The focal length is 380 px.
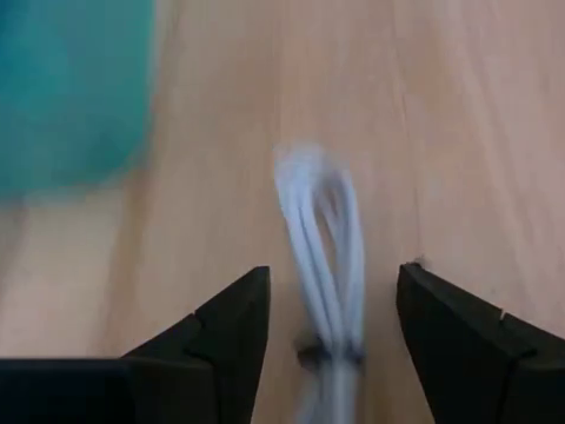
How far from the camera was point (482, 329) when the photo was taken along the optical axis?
2.58 inches

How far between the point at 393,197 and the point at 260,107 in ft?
0.206

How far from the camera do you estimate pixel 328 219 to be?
12.4 centimetres

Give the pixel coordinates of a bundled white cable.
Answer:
[323,252]

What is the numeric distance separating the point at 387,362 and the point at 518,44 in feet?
0.411

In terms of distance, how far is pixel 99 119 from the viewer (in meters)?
0.159

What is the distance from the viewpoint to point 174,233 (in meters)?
0.133

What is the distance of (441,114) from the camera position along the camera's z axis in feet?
0.434

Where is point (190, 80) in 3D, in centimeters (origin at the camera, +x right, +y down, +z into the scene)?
(-3.9, -5.5, 16.2)

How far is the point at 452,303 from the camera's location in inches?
3.01

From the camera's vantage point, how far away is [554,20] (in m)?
0.140

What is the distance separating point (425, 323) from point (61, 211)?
0.134m

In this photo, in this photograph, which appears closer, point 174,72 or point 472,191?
point 472,191

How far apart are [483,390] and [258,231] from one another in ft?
0.263

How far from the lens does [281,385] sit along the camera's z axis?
4.17 inches

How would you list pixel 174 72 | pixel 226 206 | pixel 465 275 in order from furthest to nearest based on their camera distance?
pixel 174 72, pixel 226 206, pixel 465 275

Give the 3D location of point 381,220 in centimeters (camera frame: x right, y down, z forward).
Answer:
(3.2, 0.3, 12.1)

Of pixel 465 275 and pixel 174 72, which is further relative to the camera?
pixel 174 72
